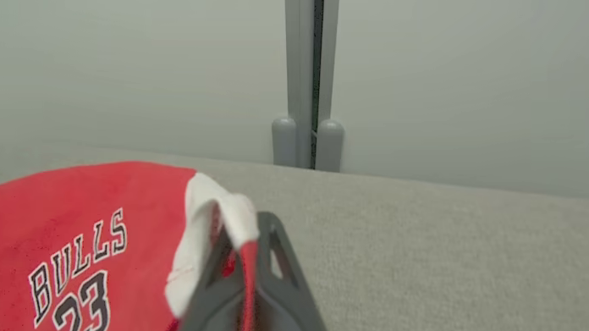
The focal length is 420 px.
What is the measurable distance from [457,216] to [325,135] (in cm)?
33.3

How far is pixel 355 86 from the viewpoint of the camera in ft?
1.908

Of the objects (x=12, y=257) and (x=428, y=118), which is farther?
(x=428, y=118)

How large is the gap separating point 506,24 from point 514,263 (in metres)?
0.323

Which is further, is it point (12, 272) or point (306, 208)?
point (306, 208)

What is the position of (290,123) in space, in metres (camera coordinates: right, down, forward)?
(-0.007, -0.064, 0.633)

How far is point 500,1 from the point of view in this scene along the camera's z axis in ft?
1.576

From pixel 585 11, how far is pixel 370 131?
274mm

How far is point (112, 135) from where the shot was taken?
28.58 inches

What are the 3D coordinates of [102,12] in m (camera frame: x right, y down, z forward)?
(-0.271, -0.217, 0.579)

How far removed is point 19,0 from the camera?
1.936ft

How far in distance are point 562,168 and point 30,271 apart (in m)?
0.643

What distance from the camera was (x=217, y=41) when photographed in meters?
0.575

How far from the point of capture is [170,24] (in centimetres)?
57.1

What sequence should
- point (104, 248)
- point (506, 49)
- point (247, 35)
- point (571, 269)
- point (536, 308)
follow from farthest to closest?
point (247, 35) → point (506, 49) → point (571, 269) → point (536, 308) → point (104, 248)

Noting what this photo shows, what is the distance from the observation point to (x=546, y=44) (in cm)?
49.9

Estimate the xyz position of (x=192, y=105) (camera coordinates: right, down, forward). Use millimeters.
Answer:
(-161, -95, 649)

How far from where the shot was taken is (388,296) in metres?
0.253

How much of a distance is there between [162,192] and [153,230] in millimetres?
17

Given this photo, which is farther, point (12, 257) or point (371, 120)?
point (371, 120)

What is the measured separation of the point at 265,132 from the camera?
0.658 meters

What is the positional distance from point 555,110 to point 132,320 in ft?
1.891

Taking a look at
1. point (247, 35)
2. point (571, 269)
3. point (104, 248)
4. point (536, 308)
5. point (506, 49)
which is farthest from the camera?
point (247, 35)
